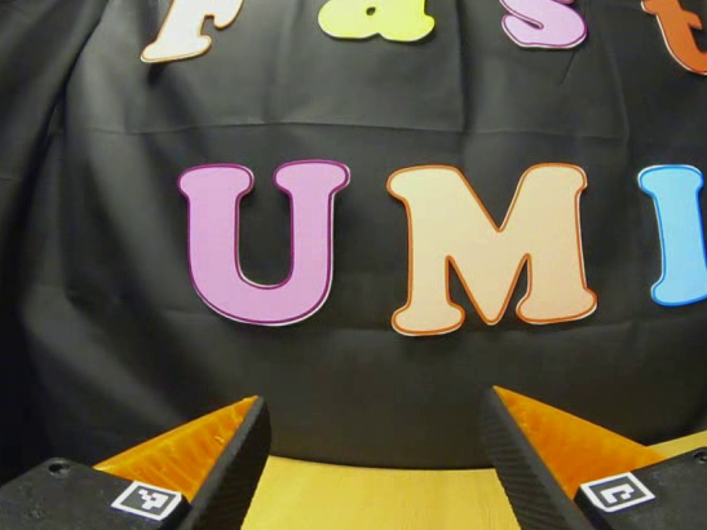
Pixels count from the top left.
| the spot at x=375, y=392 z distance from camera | 65.6 cm. |
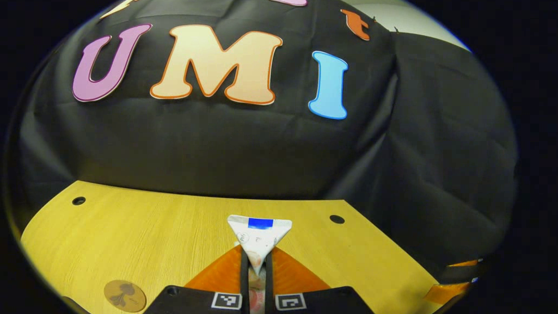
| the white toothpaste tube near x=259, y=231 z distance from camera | 13.0 cm. |
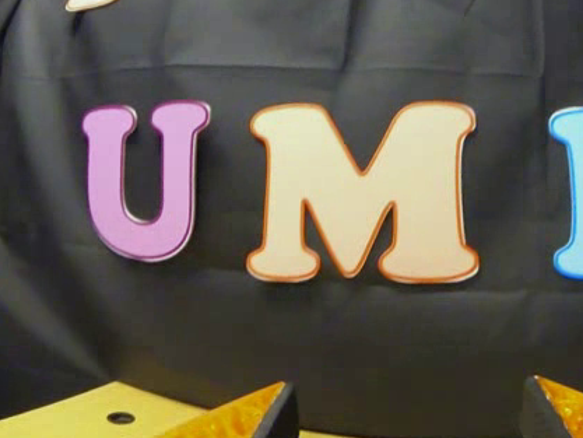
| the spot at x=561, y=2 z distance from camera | 62.3 cm. |
